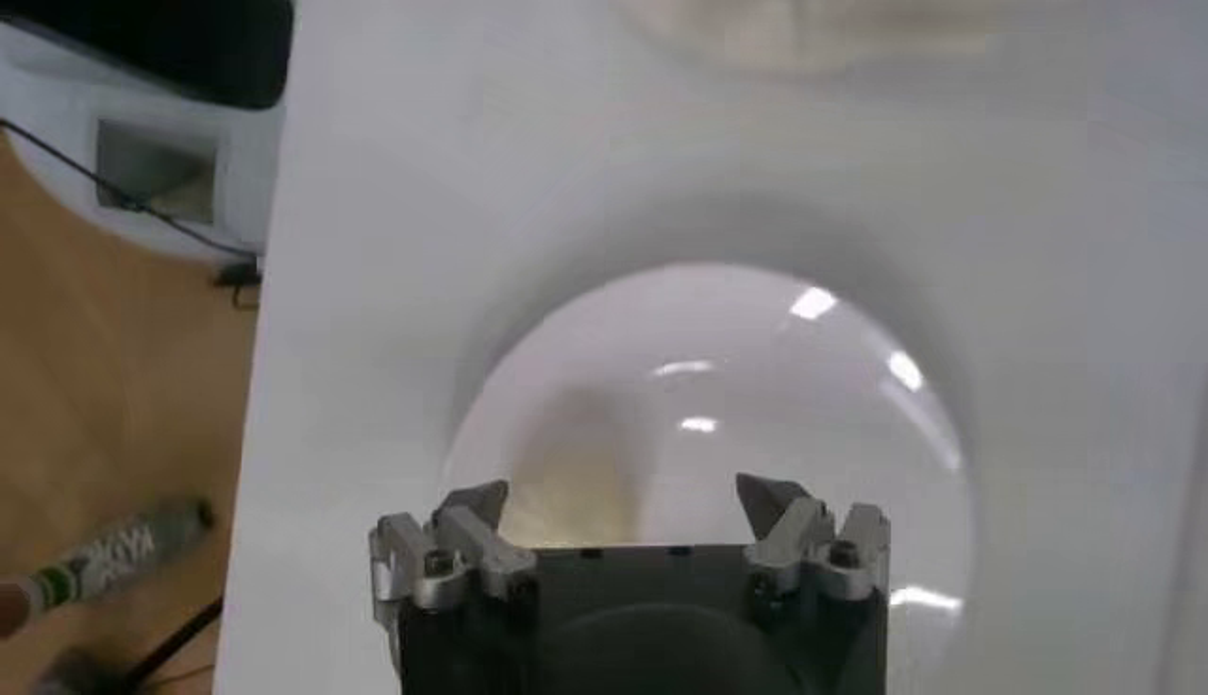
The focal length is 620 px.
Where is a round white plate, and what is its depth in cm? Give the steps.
Pixel: (706, 372)
Opposite edges: (512, 352), (970, 533)
Apparent size = √((970 - 512)² + (533 - 352)²) = 492 px
Actual size ≈ 29.6 cm
Depth = focal length · actual size / apparent size = 620 · 29.6 / 492 = 37.3 cm
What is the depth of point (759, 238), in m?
0.39
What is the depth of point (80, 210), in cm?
89.7
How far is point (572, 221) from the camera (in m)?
0.38
